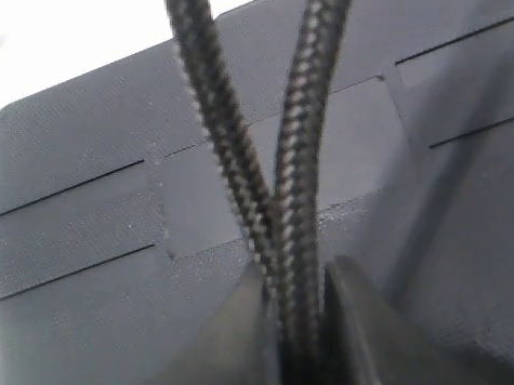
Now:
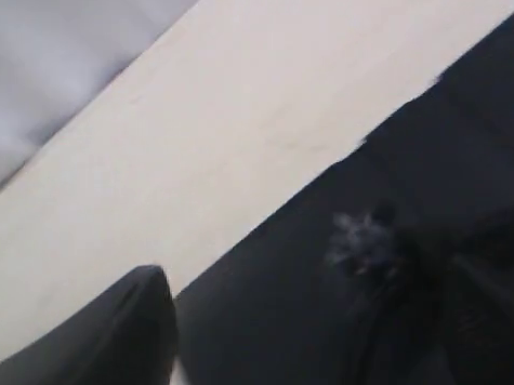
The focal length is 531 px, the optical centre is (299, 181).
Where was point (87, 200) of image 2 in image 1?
out of view
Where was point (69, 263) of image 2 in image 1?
out of view
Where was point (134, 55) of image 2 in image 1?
out of view
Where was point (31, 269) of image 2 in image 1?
out of view
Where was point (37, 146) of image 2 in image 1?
out of view
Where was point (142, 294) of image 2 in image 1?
on the gripper
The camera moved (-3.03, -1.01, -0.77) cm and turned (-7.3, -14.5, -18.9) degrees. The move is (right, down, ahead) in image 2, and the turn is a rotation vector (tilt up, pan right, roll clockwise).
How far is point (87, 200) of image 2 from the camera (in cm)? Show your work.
In image 1: out of view, so can't triangulate
Estimated depth ≈ 39.8 cm
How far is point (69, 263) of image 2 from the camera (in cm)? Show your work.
In image 1: out of view, so can't triangulate
Estimated depth ≈ 37.8 cm
